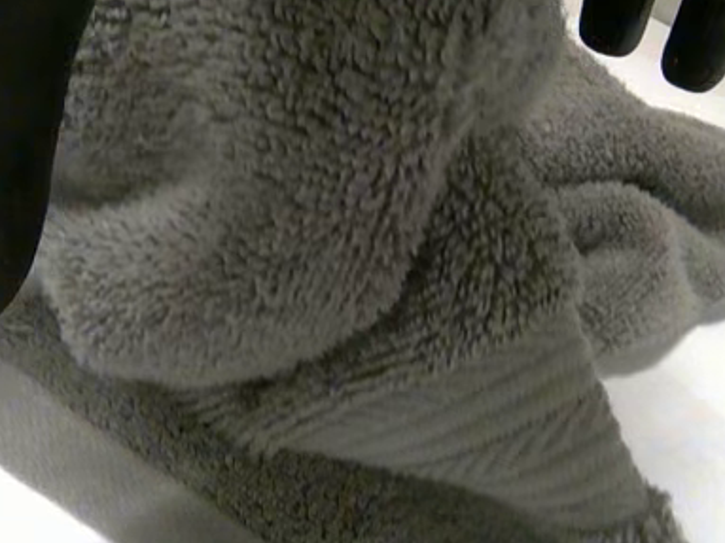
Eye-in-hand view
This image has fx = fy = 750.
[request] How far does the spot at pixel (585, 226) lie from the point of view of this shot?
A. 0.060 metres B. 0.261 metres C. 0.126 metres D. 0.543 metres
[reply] B. 0.261 metres
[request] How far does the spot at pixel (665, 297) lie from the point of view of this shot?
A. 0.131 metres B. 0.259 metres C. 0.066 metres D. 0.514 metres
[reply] B. 0.259 metres
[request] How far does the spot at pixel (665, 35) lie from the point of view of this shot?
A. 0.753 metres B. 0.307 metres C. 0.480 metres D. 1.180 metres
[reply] A. 0.753 metres
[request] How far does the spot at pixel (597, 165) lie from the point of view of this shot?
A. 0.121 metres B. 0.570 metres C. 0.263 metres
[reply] C. 0.263 metres
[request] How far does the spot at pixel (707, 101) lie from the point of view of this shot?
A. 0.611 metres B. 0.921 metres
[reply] A. 0.611 metres
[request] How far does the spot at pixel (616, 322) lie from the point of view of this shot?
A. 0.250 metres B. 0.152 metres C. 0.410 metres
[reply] A. 0.250 metres
